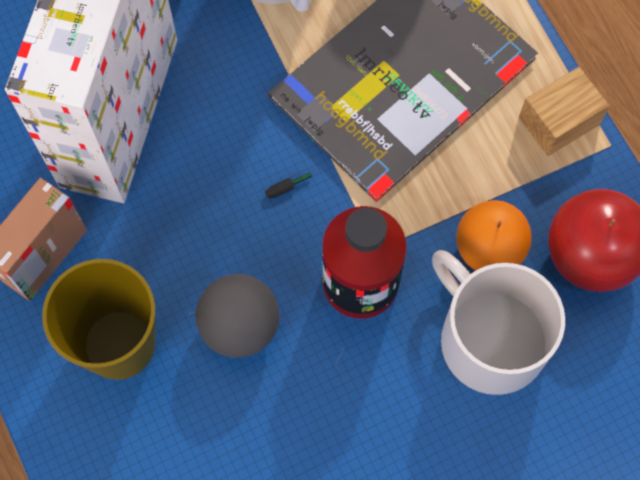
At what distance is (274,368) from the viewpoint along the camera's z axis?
39.80 inches

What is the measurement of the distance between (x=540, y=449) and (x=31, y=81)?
48.3 cm

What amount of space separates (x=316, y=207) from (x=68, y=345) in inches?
9.44

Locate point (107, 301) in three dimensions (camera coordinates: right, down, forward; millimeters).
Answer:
(-171, 49, 1000)

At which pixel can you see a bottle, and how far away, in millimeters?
(362, 261), 920 millimeters

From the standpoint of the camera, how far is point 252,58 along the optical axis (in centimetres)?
110.1

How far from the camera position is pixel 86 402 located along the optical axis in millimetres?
1002

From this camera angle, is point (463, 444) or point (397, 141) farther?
point (397, 141)

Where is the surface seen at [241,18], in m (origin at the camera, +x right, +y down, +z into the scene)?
(-0.070, -0.198, 1.114)

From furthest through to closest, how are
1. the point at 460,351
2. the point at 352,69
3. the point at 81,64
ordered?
the point at 352,69 > the point at 460,351 > the point at 81,64

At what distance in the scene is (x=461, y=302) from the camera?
39.94 inches

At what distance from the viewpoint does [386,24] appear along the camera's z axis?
1098 millimetres

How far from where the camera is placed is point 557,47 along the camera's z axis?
110.4 centimetres

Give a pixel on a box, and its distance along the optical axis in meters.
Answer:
[92, 87], 0.885 meters

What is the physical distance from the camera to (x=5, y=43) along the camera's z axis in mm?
1106

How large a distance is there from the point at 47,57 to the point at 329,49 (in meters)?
0.290

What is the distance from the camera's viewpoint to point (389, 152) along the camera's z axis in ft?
3.473

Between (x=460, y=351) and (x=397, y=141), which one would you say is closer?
(x=460, y=351)

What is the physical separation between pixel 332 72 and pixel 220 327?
0.857 ft
